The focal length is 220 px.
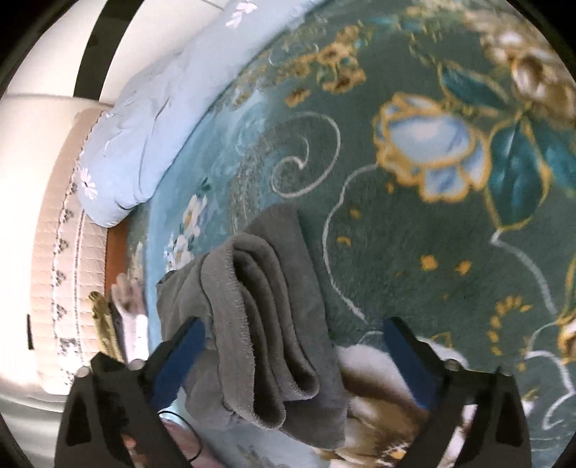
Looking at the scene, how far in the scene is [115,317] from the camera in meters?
0.475

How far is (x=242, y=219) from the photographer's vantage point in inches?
8.68

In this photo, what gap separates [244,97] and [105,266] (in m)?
1.069

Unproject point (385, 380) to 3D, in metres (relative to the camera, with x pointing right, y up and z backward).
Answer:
(0.055, -0.077, -0.106)

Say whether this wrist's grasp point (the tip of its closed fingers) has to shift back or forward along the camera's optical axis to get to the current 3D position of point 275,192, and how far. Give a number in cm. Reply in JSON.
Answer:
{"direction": "forward", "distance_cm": 6.1}

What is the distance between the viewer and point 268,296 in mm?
136

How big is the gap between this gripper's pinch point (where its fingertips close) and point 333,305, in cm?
2.8

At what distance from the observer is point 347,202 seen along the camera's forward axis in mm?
139

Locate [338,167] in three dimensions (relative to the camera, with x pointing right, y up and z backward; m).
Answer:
(0.033, 0.060, -0.145)

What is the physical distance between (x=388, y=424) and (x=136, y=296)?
72.2 cm

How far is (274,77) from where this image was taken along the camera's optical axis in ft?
0.706

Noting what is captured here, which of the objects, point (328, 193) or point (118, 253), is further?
point (118, 253)

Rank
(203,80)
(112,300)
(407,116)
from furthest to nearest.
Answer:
(112,300) → (203,80) → (407,116)

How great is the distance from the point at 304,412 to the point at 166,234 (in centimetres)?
44.3

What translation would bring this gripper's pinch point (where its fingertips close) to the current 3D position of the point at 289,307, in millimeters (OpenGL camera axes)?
(-2, 1, -7)

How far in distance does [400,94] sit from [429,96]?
0.023m

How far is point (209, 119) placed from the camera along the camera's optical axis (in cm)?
33.8

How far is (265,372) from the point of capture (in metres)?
0.116

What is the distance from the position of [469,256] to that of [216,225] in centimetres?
25.7

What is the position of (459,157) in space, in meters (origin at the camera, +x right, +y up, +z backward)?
(0.093, 0.052, -0.088)

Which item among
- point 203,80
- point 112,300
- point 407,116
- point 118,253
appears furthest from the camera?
point 118,253

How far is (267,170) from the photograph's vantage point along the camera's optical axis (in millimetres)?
201

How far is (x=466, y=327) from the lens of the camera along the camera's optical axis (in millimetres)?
80

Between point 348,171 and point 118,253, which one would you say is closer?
point 348,171

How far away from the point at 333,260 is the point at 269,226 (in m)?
0.051

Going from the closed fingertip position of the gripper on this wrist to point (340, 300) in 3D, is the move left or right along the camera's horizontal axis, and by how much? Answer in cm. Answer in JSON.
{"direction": "right", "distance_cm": 3.0}

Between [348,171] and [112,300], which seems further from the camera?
[112,300]
